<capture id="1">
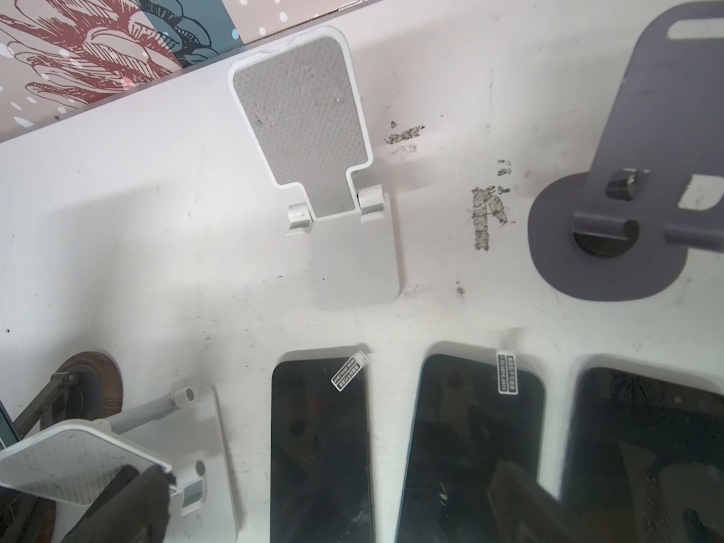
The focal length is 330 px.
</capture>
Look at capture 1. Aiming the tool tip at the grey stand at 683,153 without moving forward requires 14.8 cm to the right and 7.3 cm up.
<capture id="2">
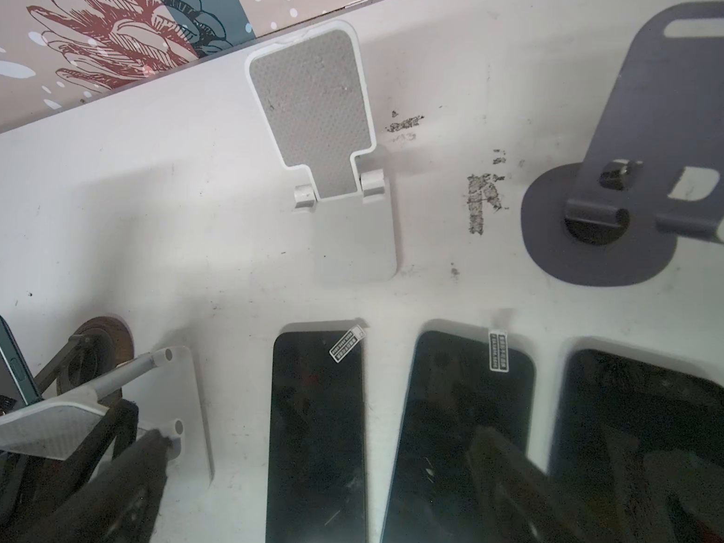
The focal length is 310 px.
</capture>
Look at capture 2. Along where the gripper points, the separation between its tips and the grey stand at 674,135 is 8.2 cm.
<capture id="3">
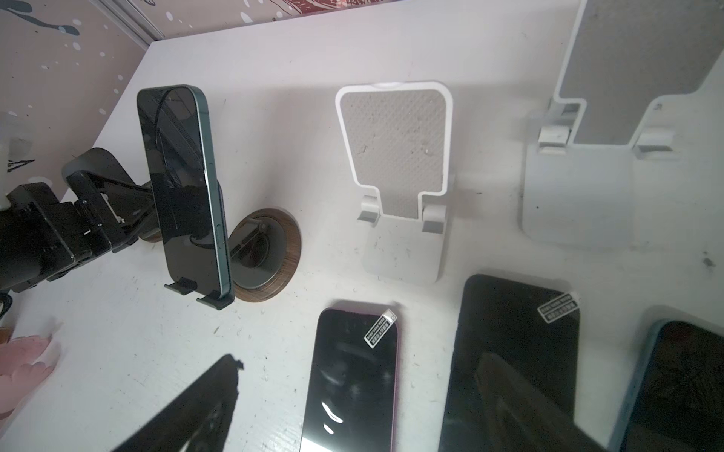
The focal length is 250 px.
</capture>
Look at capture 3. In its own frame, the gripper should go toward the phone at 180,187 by 13.3 cm to the left and 2.4 cm up.
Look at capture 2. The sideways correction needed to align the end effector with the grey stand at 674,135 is 15.5 cm to the right.
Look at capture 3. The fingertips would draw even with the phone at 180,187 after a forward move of 12.0 cm.
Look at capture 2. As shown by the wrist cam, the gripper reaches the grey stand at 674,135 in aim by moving up.
